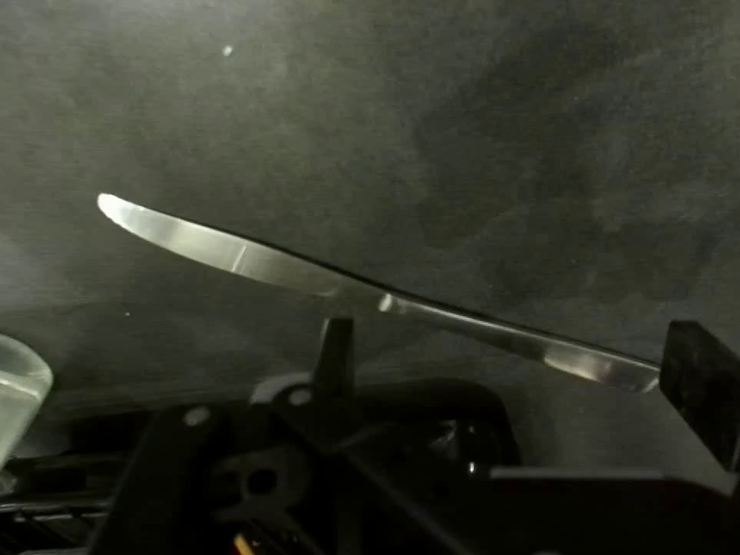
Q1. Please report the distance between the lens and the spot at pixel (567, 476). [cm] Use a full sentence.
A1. The camera sees the spot at pixel (567, 476) at a depth of 9.3 centimeters.

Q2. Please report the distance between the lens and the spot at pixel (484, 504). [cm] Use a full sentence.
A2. The camera sees the spot at pixel (484, 504) at a depth of 7.6 centimeters.

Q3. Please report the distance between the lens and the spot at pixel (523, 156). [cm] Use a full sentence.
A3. The camera sees the spot at pixel (523, 156) at a depth of 16.5 centimeters.

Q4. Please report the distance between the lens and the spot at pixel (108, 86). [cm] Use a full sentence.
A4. The camera sees the spot at pixel (108, 86) at a depth of 16.8 centimeters.

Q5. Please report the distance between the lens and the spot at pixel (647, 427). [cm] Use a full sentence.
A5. The camera sees the spot at pixel (647, 427) at a depth of 25.0 centimeters.

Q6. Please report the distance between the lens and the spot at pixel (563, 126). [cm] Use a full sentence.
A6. The camera sees the spot at pixel (563, 126) at a depth of 15.7 centimeters.

